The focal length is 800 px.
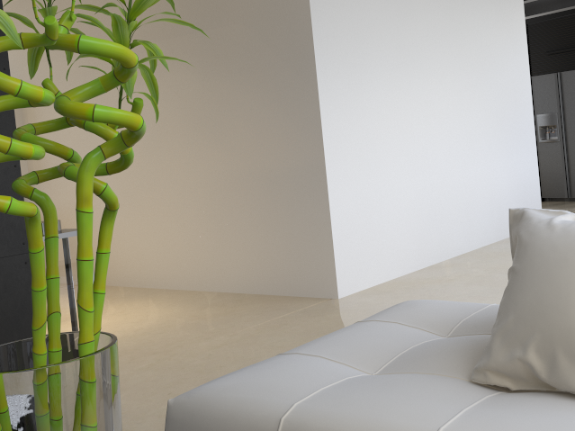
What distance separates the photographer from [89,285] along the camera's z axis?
3.46ft

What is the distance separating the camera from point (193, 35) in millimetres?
6597

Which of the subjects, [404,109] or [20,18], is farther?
[404,109]

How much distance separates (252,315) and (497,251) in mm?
2748

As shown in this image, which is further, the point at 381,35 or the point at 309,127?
the point at 381,35

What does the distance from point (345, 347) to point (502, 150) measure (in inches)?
231

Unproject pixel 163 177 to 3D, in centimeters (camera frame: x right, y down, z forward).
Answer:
(-108, -33, 707)

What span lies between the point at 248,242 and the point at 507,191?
10.2 ft

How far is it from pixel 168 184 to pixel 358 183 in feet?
5.91

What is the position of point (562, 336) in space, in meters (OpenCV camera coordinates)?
(0.68, 0.30, 1.96)

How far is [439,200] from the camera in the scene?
23.3ft

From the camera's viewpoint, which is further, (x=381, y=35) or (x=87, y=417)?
(x=381, y=35)

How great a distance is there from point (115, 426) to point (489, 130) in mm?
7255

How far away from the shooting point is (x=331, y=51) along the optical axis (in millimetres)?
5950

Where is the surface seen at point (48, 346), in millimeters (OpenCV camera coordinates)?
(-342, 187, 1180)

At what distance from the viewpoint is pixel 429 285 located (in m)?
6.08

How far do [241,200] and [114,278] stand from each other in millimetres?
1894

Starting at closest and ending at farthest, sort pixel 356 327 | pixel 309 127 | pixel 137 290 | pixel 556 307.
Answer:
pixel 556 307
pixel 356 327
pixel 309 127
pixel 137 290

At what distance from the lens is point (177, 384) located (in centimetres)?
422

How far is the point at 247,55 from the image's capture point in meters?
6.23

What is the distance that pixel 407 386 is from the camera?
2210mm

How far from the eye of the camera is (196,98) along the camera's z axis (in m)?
6.67

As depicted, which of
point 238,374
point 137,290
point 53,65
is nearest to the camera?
point 238,374
